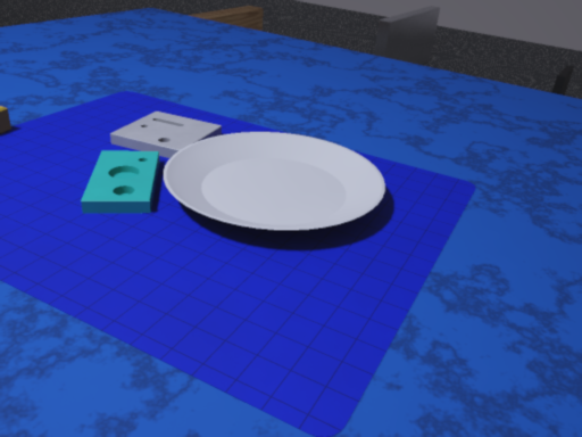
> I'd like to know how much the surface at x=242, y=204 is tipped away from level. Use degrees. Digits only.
0
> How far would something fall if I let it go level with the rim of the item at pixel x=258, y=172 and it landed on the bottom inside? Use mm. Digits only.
12
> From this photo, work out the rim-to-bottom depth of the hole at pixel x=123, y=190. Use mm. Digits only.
6
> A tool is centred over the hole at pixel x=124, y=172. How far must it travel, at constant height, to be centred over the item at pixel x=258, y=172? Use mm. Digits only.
103
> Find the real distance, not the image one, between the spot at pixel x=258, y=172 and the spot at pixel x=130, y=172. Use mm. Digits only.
91
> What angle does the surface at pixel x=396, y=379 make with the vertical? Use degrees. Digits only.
90
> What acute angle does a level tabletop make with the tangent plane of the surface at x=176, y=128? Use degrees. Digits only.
2
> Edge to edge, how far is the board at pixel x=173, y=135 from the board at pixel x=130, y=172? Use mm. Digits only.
10
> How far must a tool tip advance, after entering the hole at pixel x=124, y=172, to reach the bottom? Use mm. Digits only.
5
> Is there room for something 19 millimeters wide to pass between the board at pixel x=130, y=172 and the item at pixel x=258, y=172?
Nope.
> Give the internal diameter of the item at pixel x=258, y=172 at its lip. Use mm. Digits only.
146
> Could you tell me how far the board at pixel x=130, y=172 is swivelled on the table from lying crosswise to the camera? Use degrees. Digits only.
82
